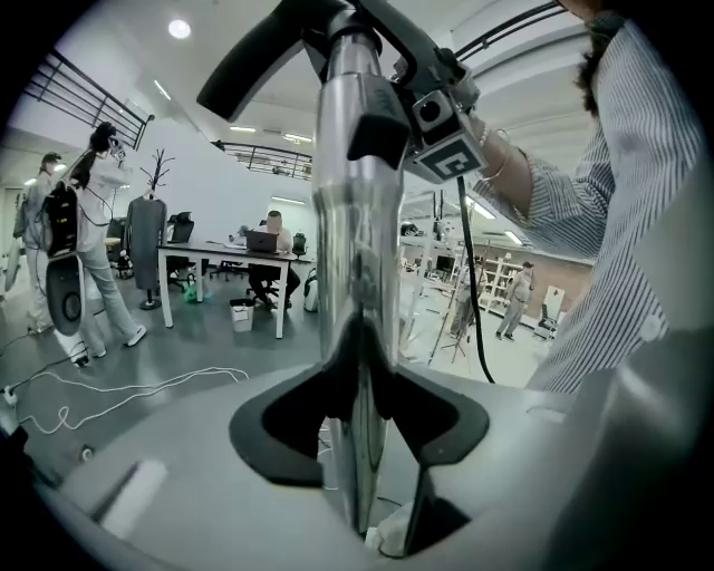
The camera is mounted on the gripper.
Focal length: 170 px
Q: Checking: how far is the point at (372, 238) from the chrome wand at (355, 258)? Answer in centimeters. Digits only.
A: 1.2
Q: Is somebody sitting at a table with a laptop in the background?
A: Yes, someone is.
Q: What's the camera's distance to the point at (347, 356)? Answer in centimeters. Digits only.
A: 7.7
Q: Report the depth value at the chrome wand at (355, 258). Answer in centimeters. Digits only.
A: 7.4
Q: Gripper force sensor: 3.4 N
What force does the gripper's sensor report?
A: The gripper's sensor reports a force of 3.4 N.
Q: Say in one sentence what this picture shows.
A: It shows a shiny metal tube with a black handle up close between black gripper jaws, in a busy, brightly lit workspace.
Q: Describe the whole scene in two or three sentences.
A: A fisheye view shows a shiny metal tube with a black handle standing upright in front of the camera, with black gripper jaws at its lower end. A person in a striped shirt is close by on the right. Behind them is a bright indoor workspace with desks, chairs, cables on the floor and several other people.
